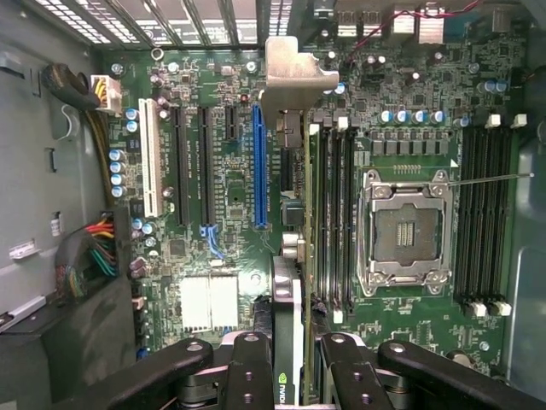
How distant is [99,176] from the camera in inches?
9.93

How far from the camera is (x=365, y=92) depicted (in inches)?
10.06

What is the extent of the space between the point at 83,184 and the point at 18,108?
6.9 centimetres

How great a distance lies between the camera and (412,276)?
27.2 centimetres

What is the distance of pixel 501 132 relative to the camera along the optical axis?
0.831 ft

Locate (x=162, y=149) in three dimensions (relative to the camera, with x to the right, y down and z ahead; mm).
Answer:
(-84, -45, 256)

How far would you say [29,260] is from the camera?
0.585ft

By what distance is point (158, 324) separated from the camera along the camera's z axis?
0.897 feet

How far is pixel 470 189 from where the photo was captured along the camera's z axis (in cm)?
26.5

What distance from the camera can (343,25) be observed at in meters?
0.232

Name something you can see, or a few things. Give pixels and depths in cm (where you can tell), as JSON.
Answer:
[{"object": "open processor socket", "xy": [405, 226], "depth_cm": 26.7}, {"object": "gpu", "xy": [304, 257]}]

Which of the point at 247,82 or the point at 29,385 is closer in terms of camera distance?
the point at 29,385

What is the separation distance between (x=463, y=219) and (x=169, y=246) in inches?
9.29

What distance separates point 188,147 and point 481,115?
8.61 inches

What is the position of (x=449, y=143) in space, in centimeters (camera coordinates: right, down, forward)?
(13.9, -5.1, 26.2)

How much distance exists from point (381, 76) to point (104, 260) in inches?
9.36

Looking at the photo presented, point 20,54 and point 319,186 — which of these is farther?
point 319,186

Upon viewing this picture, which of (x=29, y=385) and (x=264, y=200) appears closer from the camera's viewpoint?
(x=29, y=385)
